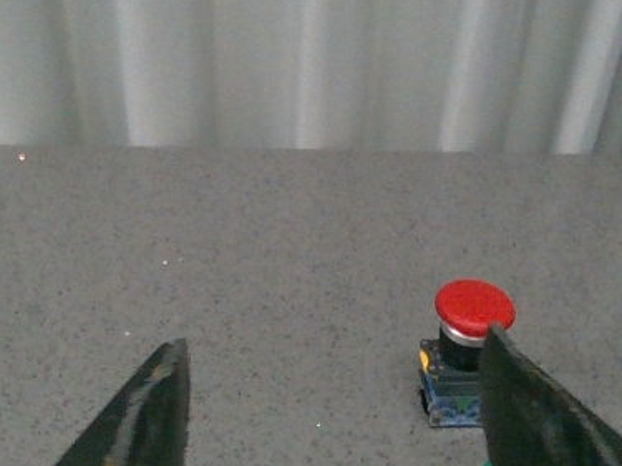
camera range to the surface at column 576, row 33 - 60 cm
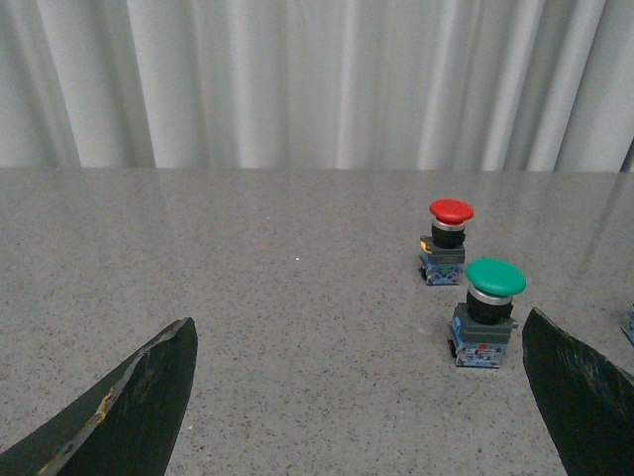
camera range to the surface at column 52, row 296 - 36 cm
